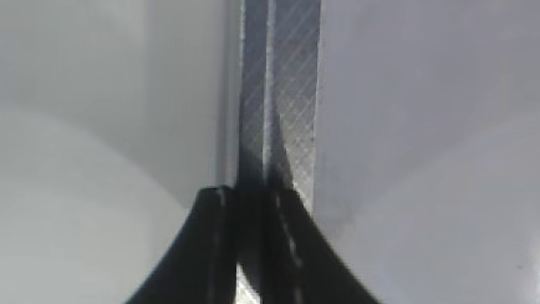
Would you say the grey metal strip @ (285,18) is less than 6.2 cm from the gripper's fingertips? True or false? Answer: True.
